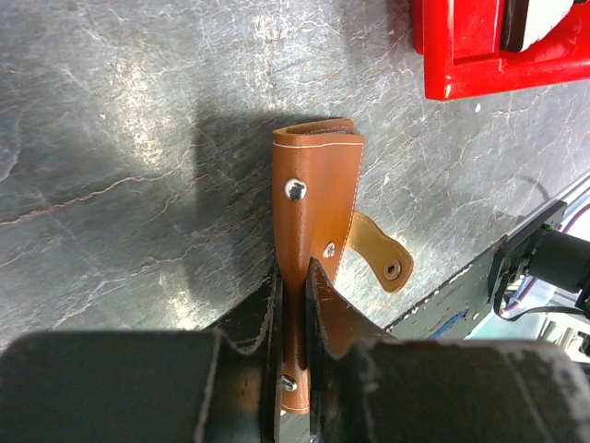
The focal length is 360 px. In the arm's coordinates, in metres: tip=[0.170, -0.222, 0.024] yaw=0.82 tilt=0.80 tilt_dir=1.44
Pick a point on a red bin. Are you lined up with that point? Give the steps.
Red bin: at (461, 65)
Going straight down, the gripper lands at: (269, 253)
Error right in the picture ≈ 0.067 m
Error up in the picture ≈ 0.078 m
Picture right, in the arm's axes = (cos(yaw), sin(yaw)) = (cos(0.82), sin(0.82)) = (0.682, 0.731)
Picture up, in the arm's axes = (-sin(yaw), cos(yaw)) = (-0.731, 0.682)
Move = error right × picture right + error up × picture up = 0.067 × (0.682, 0.731) + 0.078 × (-0.731, 0.682) = (-0.011, 0.102) m
Target = tip + move = (0.170, -0.222) + (-0.011, 0.102) = (0.159, -0.120) m
Distance to move = √((-0.011)² + 0.102²) = 0.103 m
Lined up (within 0.02 m)? 0.103 ≥ 0.02, so no
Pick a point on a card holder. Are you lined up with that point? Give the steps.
Card holder: at (313, 198)
Going straight down, the gripper lands at: (269, 253)
Error right in the picture ≈ -0.009 m (measured parallel to the ground, though from here the point appears right of the landing spot)
Error up in the picture ≈ 0.040 m
Picture right, in the arm's axes = (cos(yaw), sin(yaw)) = (cos(0.82), sin(0.82)) = (0.682, 0.731)
Picture up, in the arm's axes = (-sin(yaw), cos(yaw)) = (-0.731, 0.682)
Move = error right × picture right + error up × picture up = -0.009 × (0.682, 0.731) + 0.040 × (-0.731, 0.682) = (-0.035, 0.021) m
Target = tip + move = (0.170, -0.222) + (-0.035, 0.021) = (0.135, -0.201) m
Distance to move = √((-0.035)² + 0.021²) = 0.041 m
Lined up (within 0.02 m)? 0.041 ≥ 0.02, so no
